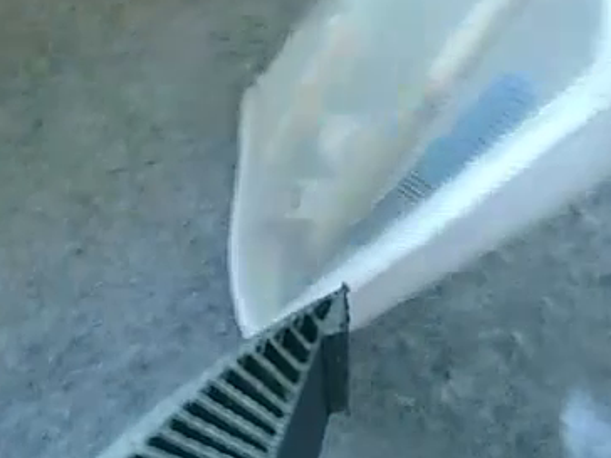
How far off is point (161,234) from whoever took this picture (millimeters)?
339 mm
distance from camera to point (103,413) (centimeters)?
31.3 cm
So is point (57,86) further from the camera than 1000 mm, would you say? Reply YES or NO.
NO
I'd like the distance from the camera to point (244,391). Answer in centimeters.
11.1 cm
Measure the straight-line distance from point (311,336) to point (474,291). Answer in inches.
6.5 in
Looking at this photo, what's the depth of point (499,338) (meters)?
0.271 m
